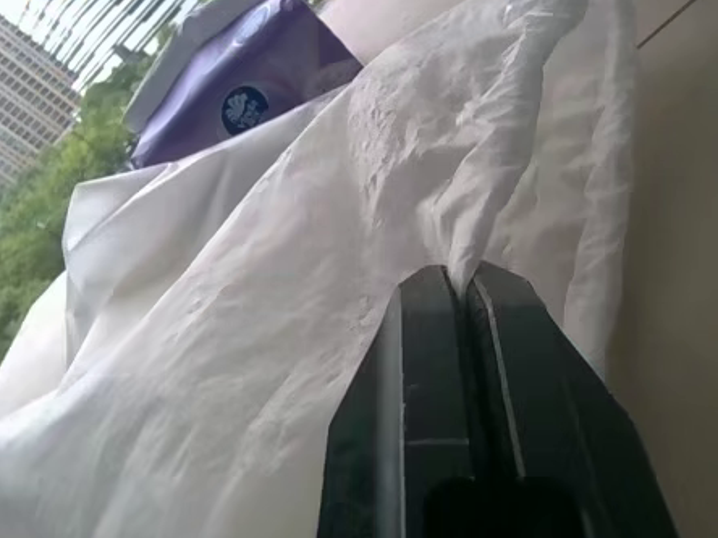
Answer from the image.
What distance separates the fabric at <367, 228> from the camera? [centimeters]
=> 13.2 centimeters
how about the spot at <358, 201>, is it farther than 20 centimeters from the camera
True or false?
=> false
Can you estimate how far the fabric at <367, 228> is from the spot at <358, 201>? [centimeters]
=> 1.0 centimeters
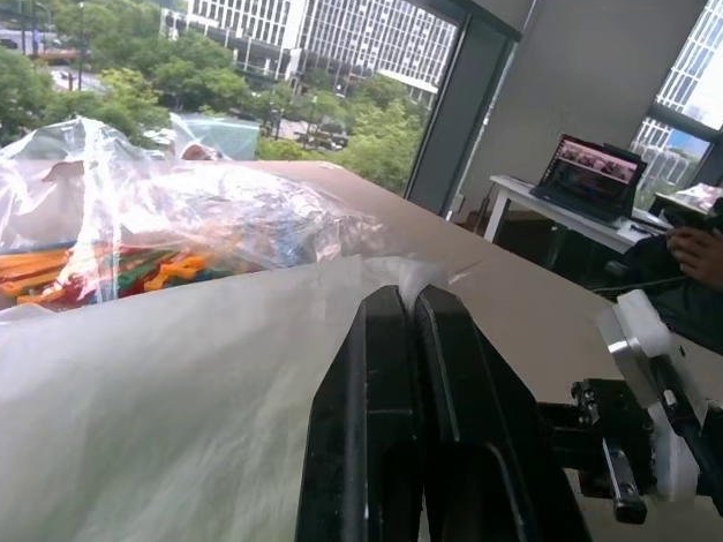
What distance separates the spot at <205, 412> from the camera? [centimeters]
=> 8.2 centimeters
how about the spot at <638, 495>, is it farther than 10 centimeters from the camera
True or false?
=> true
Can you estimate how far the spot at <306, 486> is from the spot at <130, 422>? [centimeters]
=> 3.7 centimeters
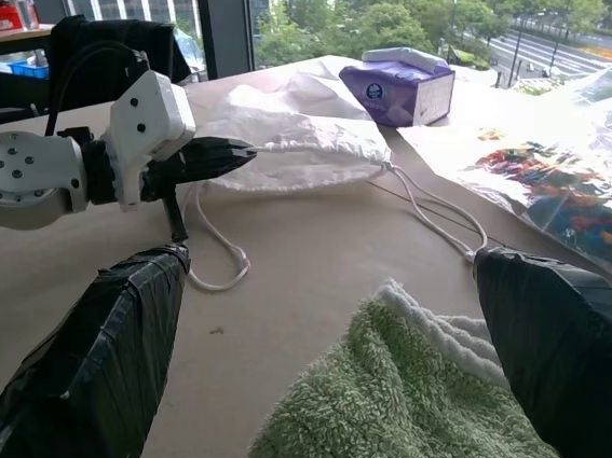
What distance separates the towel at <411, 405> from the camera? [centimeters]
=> 17.6 centimeters
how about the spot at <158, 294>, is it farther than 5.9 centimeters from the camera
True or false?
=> true
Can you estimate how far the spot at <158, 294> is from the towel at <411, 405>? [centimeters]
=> 13.4 centimeters
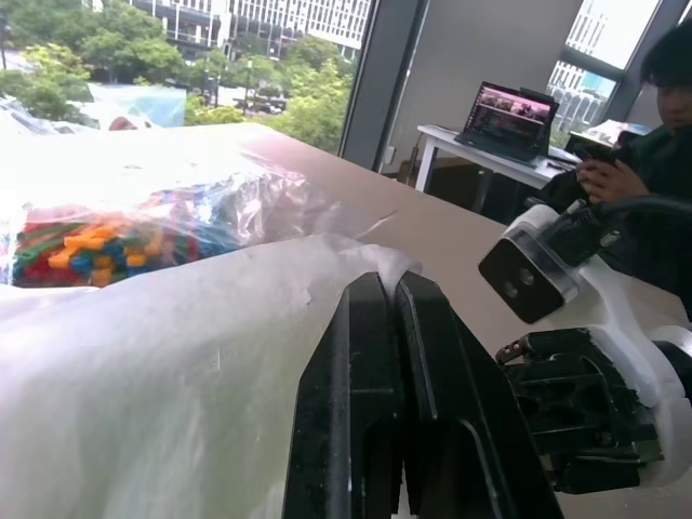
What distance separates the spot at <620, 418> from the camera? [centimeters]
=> 14.5 centimeters
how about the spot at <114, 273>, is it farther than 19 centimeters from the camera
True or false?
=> true
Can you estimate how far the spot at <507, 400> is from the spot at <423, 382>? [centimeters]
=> 1.2 centimeters
